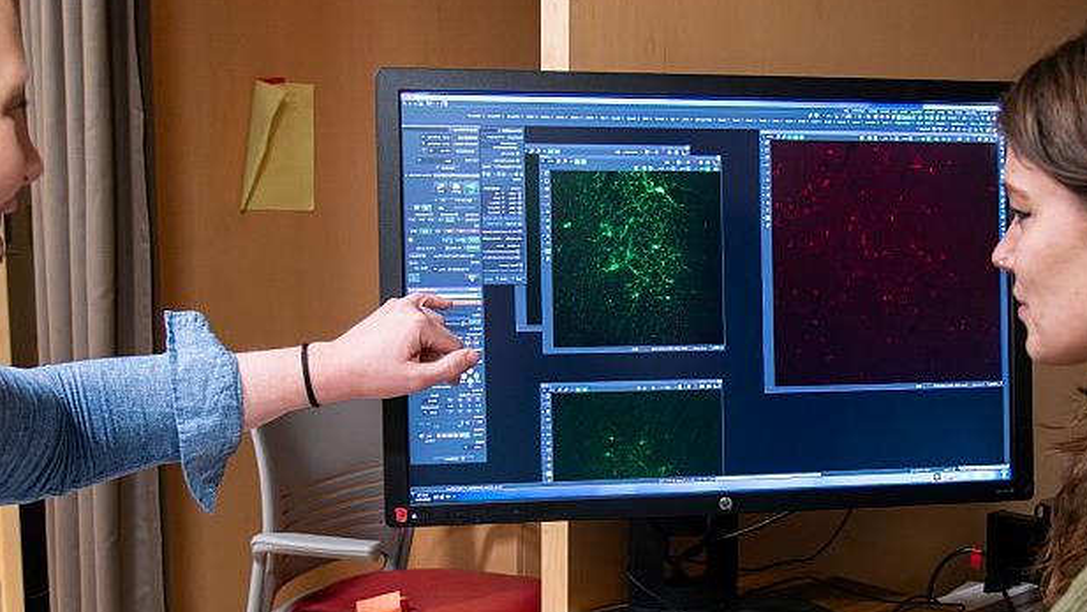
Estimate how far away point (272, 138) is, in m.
3.023
